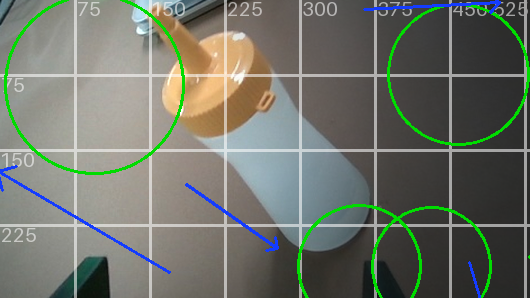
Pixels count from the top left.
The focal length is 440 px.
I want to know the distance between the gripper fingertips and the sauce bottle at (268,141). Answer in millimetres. 69
